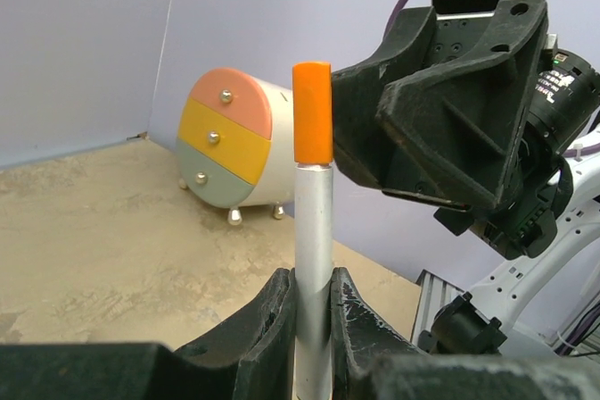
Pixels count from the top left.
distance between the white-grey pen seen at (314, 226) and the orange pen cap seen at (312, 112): 35 mm
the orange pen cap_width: 11 mm
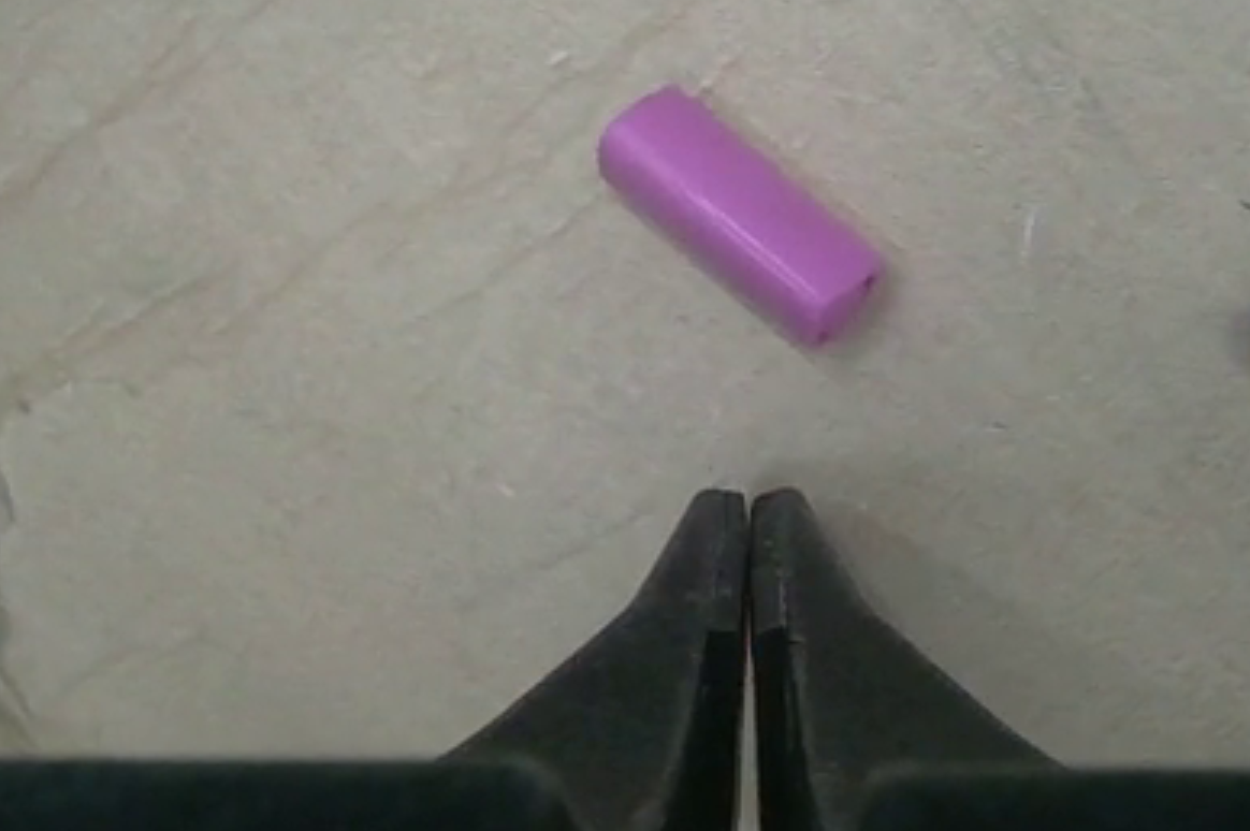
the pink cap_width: 14 mm
